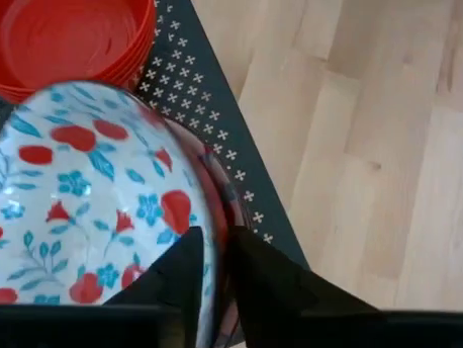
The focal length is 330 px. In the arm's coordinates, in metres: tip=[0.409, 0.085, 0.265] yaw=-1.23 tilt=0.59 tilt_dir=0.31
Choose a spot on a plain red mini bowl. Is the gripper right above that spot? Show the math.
Plain red mini bowl: pixel (29, 44)
Where the gripper would land: (189, 258)
Offset right in the image: about -0.117 m
Offset up in the image: about 0.145 m
Image right, in the arm's axes = (cos(yaw), sin(yaw)) = (cos(-1.23), sin(-1.23)) = (0.334, -0.942)
Image up, in the arm's axes = (-sin(yaw), cos(yaw)) = (0.942, 0.334)
Move = offset right * image right + offset up * image up = -0.117 * (0.334, -0.942) + 0.145 * (0.942, 0.334) = (0.098, 0.159) m
New position = tip + move = (0.409, 0.085) + (0.098, 0.159) = (0.507, 0.244) m
Distance to move = sqrt(0.098^2 + 0.159^2) = 0.187 m
Lined up (within 0.02 m)? 0.187 >= 0.02, so no
